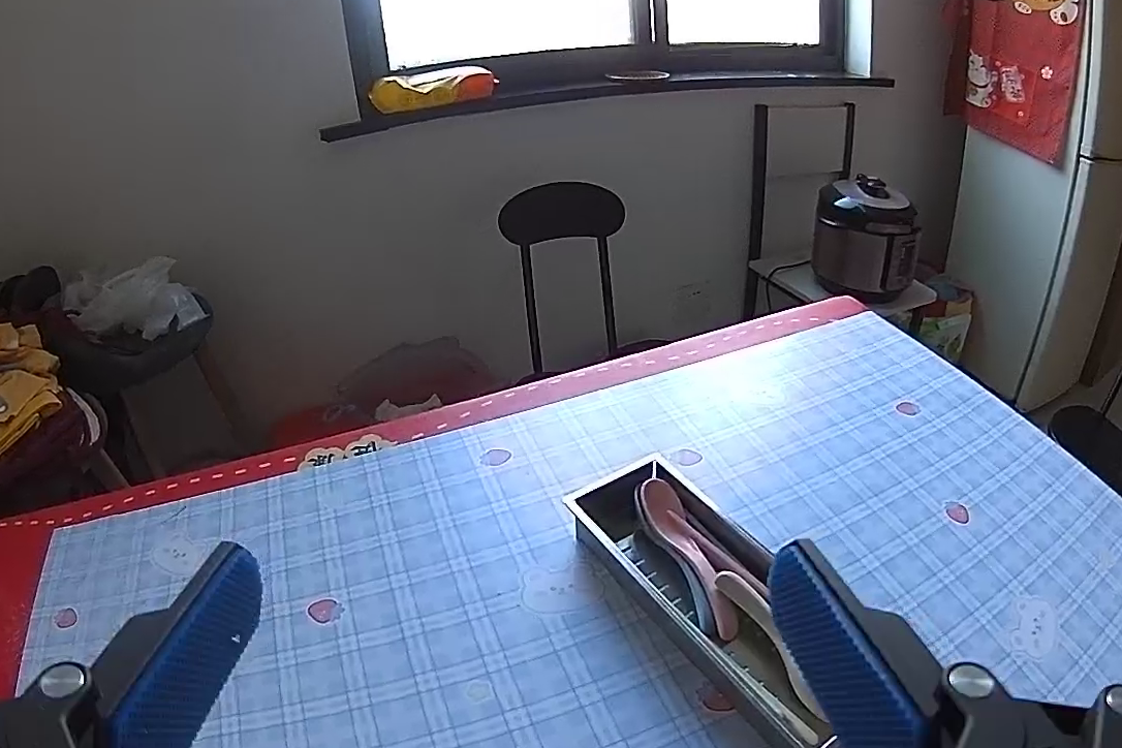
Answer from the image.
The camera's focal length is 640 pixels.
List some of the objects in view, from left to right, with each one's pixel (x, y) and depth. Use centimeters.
- yellow plastic bag: [390, 94]; 116.1 cm
- black chair: [549, 212]; 121.5 cm
- pink spoon: [664, 518]; 49.7 cm
- black chair: [776, 245]; 166.5 cm
- electric pressure cooker: [867, 234]; 129.9 cm

